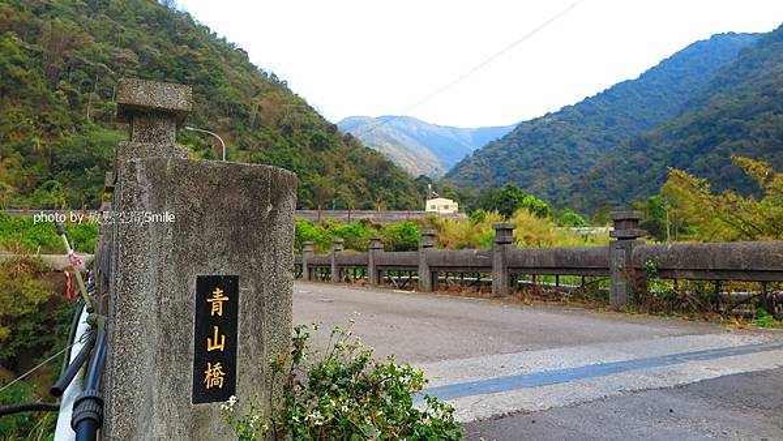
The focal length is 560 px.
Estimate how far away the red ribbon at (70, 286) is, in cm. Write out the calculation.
Opposite edges: (66, 269), (69, 300)
True size ≈ 34.9 cm
Apparent size = √((69 − 66)² + (300 − 269)²) = 31 px
Distance = focal length × true size ÷ apparent size = 560 × 34.9 ÷ 31 = 630.5 cm
